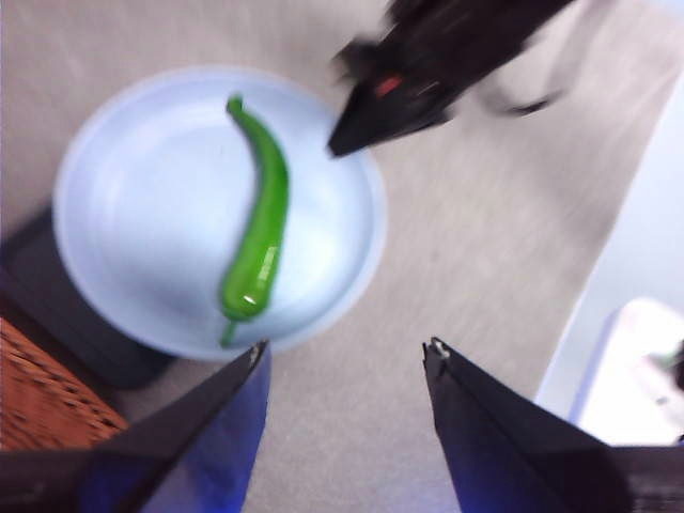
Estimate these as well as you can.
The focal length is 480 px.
Operator: Checking: how far is the point at (49, 369) from my camera right now, in m? Tell me briefly.
Robot: 0.281 m or so.
Operator: Say which is more distant from the camera: the point at (493, 299) or the point at (542, 494). Tell me briefly.
Robot: It's the point at (493, 299).
Operator: What is the depth value of the point at (418, 487), in m? Tell me briefly.
Robot: Somewhere near 0.337 m.
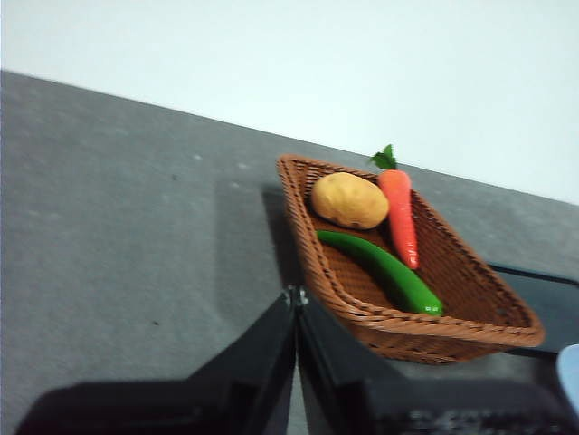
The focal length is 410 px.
Operator: Checking: how far is the point at (546, 93) from my camera right now, in m? Tell me briefly.
Robot: 0.831 m or so.
Operator: Say which is more distant from the camera: the point at (326, 176) or the point at (195, 351). Tell me briefly.
Robot: It's the point at (326, 176).
Operator: What is the depth value of the point at (308, 81), in m? Tell me briefly.
Robot: Somewhere near 0.732 m.
